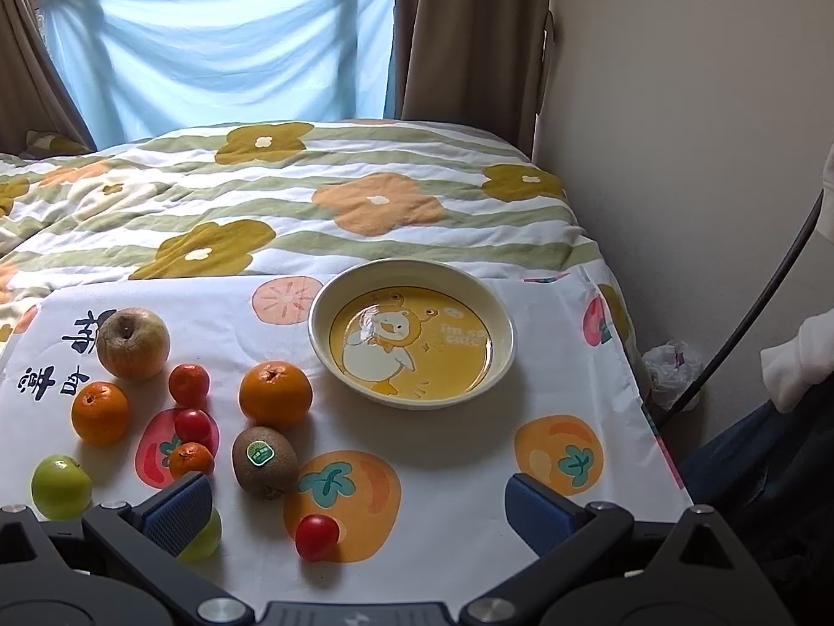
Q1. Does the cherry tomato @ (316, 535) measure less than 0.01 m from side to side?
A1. no

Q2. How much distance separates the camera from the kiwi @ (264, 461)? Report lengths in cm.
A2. 33.0 cm

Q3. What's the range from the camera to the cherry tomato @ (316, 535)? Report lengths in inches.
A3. 12.1 in

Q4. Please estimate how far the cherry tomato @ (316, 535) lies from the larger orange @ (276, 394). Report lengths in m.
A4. 0.118 m

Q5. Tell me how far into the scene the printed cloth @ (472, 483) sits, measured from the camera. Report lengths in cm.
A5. 36.0 cm

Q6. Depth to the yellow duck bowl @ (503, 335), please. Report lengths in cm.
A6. 43.3 cm

